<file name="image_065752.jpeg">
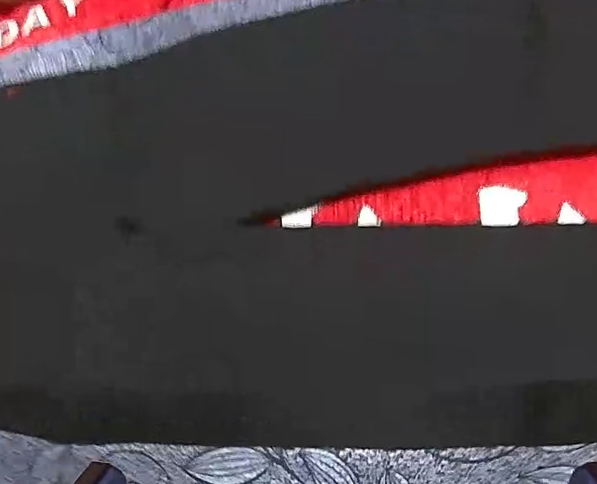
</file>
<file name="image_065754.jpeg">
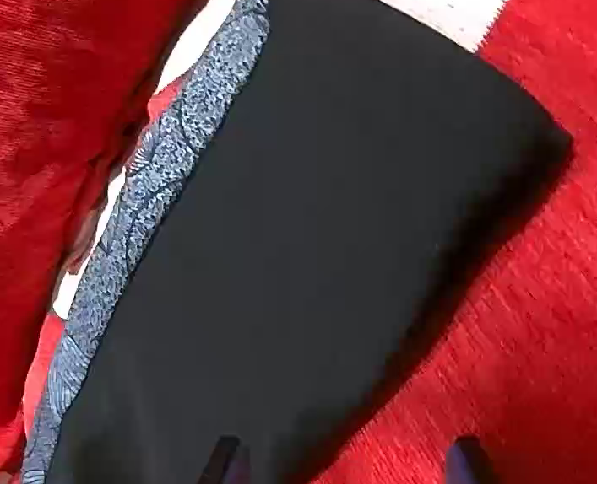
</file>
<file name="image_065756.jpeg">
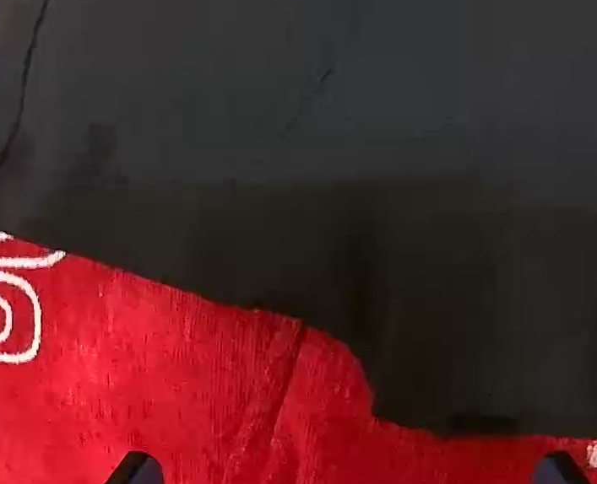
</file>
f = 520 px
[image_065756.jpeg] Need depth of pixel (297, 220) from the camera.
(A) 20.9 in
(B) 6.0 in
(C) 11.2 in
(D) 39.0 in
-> B
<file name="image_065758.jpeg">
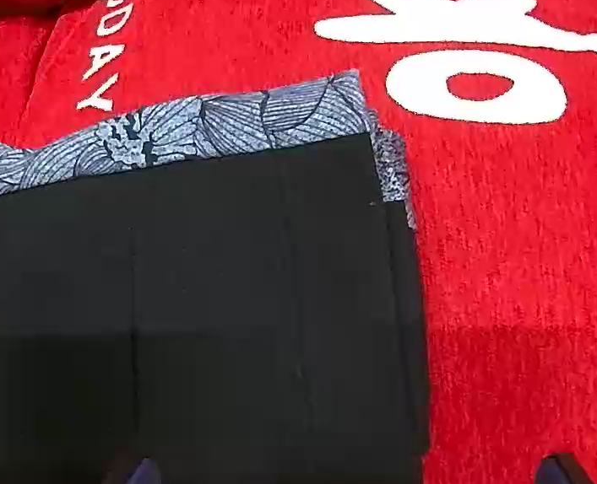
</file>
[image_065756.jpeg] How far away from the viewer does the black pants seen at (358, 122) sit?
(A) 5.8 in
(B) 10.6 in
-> A
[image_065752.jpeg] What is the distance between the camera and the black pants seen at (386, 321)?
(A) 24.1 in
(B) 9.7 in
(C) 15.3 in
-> B
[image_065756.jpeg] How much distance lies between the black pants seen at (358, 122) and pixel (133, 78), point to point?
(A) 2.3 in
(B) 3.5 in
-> B
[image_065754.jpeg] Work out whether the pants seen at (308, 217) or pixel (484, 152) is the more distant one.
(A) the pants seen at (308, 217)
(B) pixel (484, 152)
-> A
